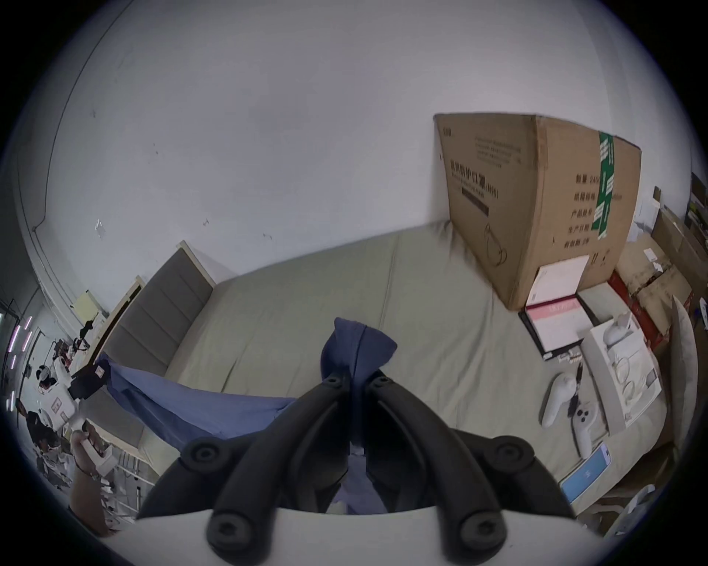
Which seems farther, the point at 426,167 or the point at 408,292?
the point at 426,167

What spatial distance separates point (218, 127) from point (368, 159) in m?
0.72

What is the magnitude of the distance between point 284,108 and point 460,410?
1.15 m

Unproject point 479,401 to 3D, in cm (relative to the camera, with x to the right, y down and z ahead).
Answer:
(27.1, 25.7, 35.4)

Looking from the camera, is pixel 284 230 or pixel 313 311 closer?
pixel 313 311

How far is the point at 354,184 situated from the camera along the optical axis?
866 mm

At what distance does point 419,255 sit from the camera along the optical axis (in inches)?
31.10

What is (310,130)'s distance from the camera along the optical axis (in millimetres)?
703

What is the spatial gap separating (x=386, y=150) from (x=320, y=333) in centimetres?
76.3

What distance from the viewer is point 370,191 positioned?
88.2 cm

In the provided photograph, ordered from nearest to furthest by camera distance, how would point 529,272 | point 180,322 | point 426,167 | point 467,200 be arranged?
point 529,272 → point 467,200 → point 426,167 → point 180,322

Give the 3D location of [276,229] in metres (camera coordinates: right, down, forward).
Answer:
(-0.400, -0.279, 1.014)

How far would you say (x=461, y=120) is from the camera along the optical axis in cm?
45.7

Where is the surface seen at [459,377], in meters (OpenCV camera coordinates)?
(0.243, 0.216, 0.413)

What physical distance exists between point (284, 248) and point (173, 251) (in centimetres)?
88.0

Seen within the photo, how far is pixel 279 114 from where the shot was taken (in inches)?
25.43

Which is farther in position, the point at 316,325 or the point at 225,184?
the point at 225,184

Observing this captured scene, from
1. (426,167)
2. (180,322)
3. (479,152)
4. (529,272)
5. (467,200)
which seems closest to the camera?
(529,272)

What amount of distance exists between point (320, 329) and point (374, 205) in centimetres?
61.1

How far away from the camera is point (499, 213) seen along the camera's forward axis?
0.45 metres

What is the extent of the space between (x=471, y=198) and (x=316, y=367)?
734 mm

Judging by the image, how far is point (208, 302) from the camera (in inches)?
42.67

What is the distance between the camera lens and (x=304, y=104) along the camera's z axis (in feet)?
2.05
